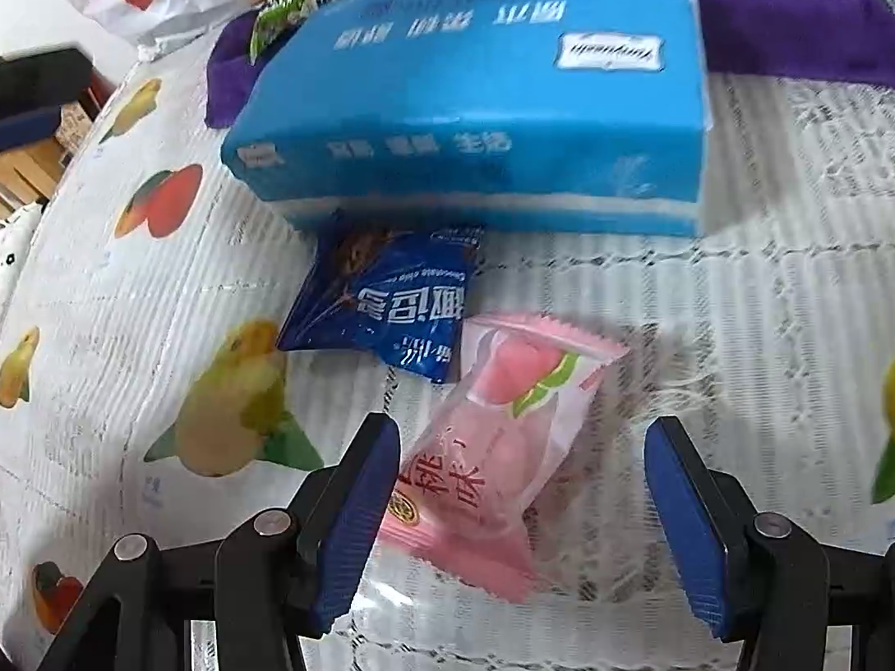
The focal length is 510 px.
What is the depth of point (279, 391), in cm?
16.0
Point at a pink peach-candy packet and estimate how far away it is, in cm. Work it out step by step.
Position in the image: (505, 452)
Edge pixels: (430, 419), (558, 469)
Size in the image = sqrt((558 - 430)^2 + (469 - 419)^2) = 137 px
Physical size ≈ 3.3 cm
Depth = focal length * physical size / size in the image = 510 * 3.3 / 137 = 12.3 cm
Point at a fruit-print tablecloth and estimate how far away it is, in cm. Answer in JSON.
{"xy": [800, 311], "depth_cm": 13.5}
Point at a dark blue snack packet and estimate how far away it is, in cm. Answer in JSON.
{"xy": [385, 302], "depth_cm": 14.8}
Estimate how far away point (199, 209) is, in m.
0.22
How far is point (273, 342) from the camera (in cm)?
17.2
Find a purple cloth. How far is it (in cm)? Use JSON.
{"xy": [783, 24], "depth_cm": 15.8}
